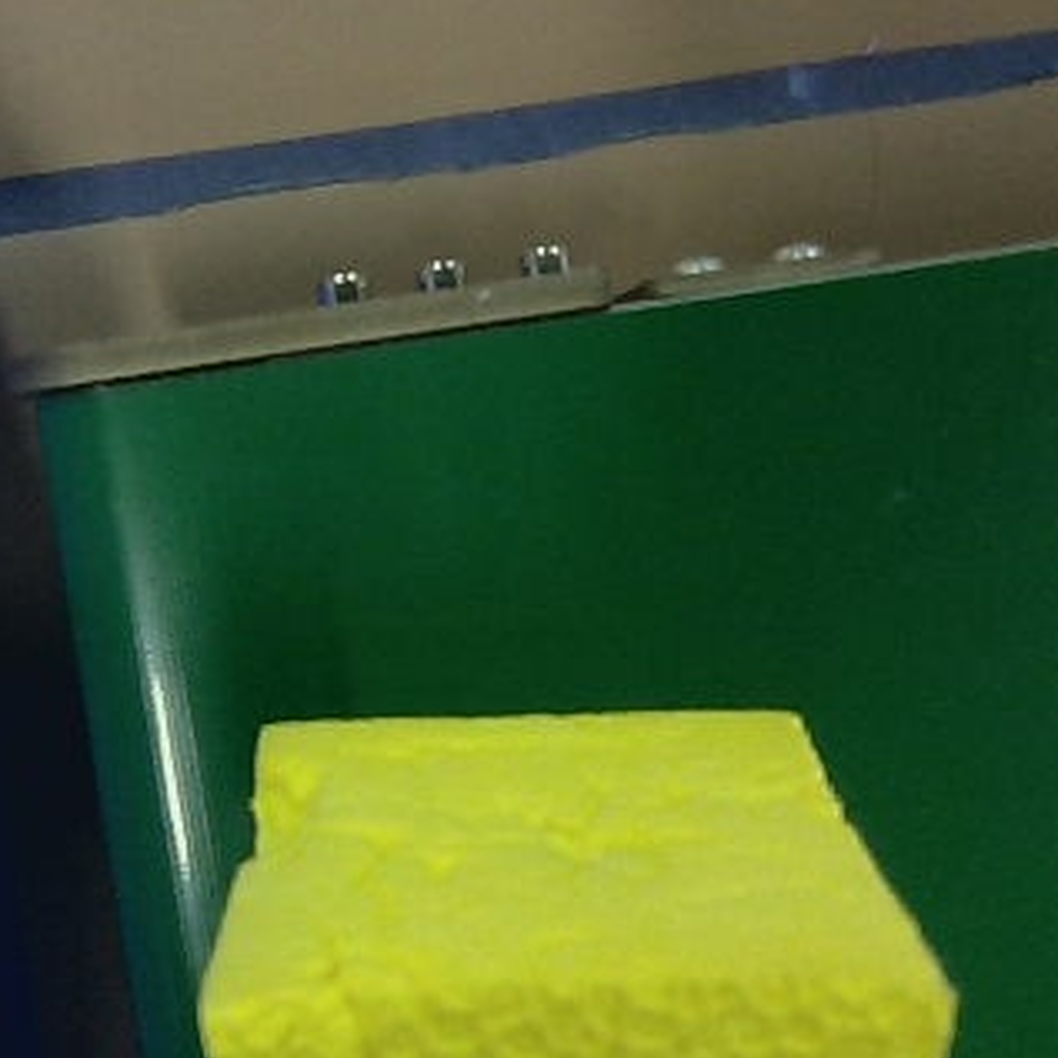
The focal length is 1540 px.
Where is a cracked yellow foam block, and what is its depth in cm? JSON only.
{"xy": [572, 1006], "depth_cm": 12.1}
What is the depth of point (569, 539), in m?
0.207
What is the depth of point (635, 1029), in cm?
12.1
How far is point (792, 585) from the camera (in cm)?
21.0
